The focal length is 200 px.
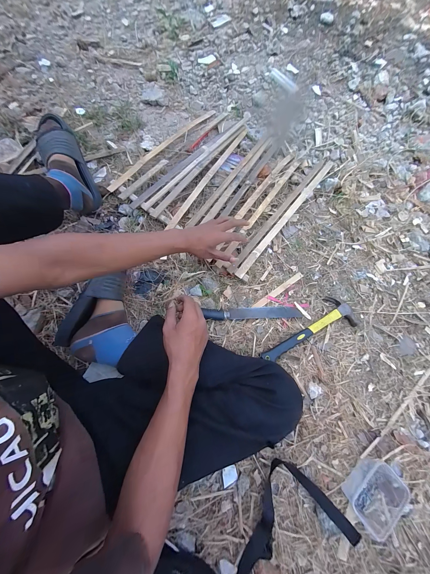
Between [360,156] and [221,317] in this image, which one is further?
[360,156]

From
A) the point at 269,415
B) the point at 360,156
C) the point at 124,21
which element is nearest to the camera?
the point at 269,415

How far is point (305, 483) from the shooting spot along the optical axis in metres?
0.409

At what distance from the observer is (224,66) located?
2.570 ft

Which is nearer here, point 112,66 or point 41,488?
point 41,488

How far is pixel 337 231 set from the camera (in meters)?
0.601

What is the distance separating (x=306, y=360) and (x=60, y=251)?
524 mm

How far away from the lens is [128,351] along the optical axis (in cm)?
45.0

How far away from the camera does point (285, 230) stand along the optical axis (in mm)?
599

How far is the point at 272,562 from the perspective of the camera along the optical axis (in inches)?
14.90

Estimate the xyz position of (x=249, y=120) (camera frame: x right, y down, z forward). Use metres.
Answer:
(0.129, -0.613, 0.729)

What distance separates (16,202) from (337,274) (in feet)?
2.452

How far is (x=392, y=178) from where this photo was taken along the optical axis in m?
0.638

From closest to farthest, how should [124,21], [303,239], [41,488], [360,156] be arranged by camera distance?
1. [41,488]
2. [303,239]
3. [360,156]
4. [124,21]

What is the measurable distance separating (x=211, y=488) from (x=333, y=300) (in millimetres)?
502

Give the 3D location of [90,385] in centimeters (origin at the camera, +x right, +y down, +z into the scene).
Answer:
(-24.4, 19.3, 41.2)

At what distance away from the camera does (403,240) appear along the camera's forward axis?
1.903ft

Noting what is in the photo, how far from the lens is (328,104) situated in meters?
0.724

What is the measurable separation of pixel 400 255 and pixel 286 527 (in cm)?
71.0

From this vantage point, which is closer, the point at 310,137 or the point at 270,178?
the point at 270,178

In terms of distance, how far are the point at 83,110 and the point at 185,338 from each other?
2.944 feet

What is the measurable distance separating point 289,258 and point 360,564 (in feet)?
2.072

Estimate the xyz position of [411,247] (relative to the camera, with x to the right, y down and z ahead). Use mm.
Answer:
(586, -117, 572)
